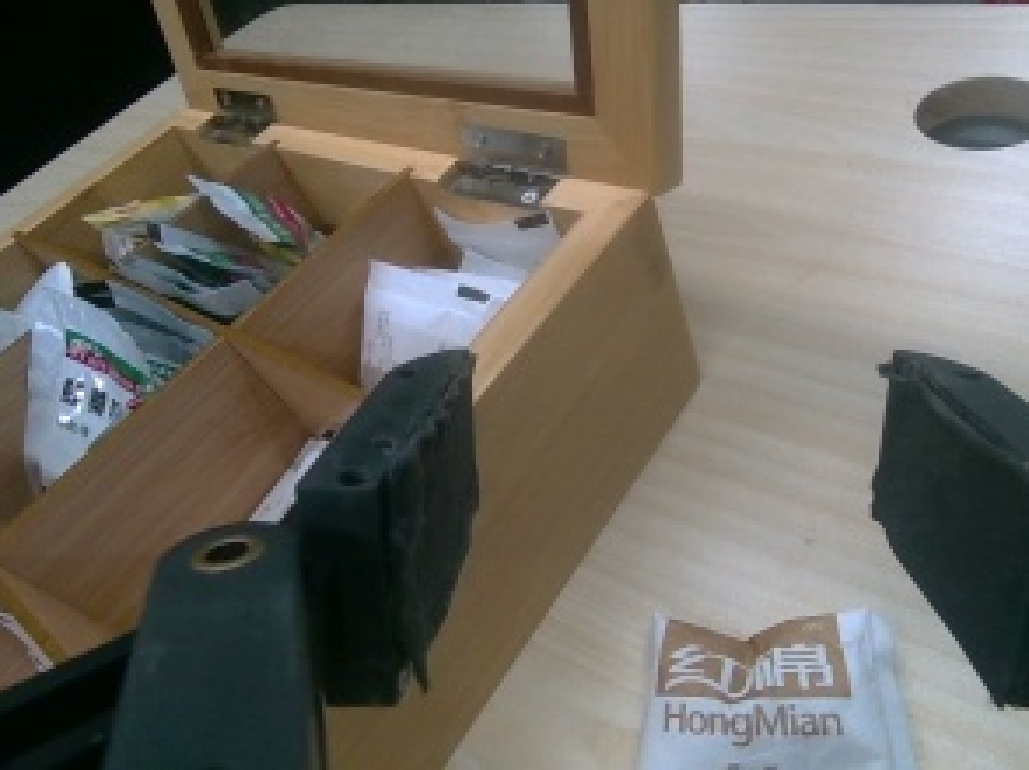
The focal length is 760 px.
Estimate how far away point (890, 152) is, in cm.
29.0
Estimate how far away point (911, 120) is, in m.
0.299
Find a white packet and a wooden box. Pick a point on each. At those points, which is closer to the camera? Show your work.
White packet: pixel (782, 698), depth ≈ 15.9 cm
Wooden box: pixel (586, 369), depth ≈ 18.3 cm
Compare the depths: 15.9 < 18.3
Answer: white packet
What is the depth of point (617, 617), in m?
0.195
